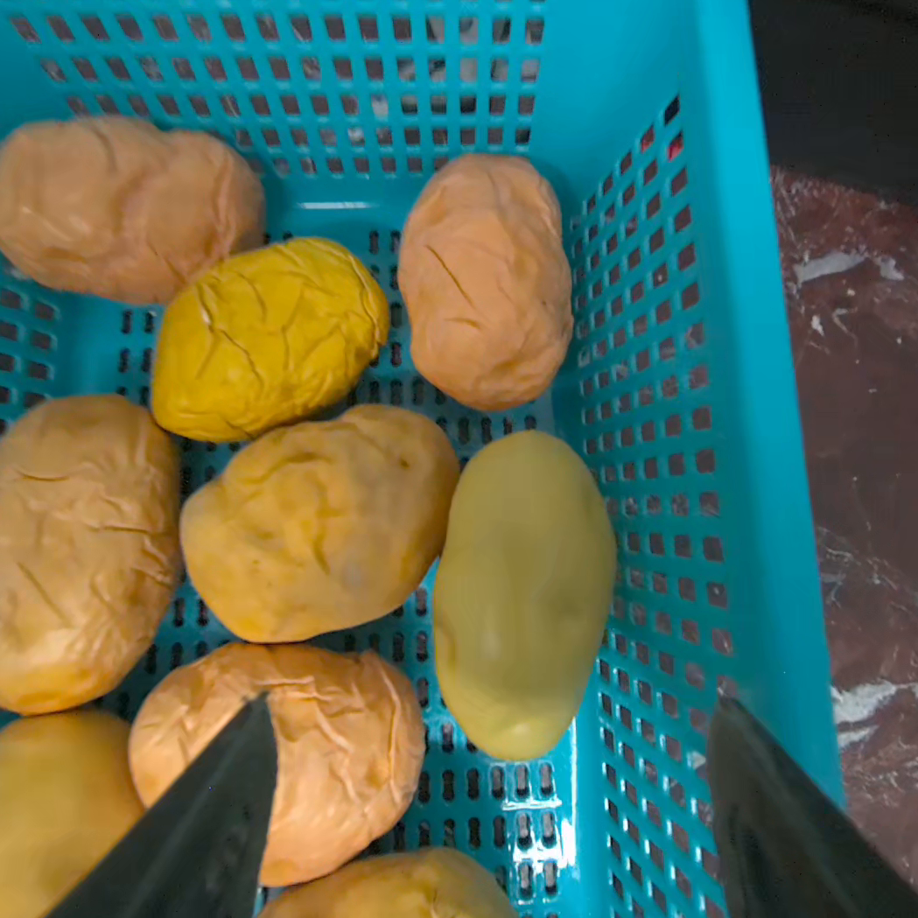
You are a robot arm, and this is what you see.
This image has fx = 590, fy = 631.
To get the yellow-orange potato near (x=341, y=701) to the position of the basket near (x=376, y=26), move it in camera terms 0.8 centimetres right, 19.4 centimetres up and 1.2 centimetres forward.
Vertical direction of the basket near (x=376, y=26) from the yellow-green potato near (x=38, y=810) in the frame: up
The direction the yellow-green potato near (x=38, y=810) must move sideways to be horizontally centred in the image is right.
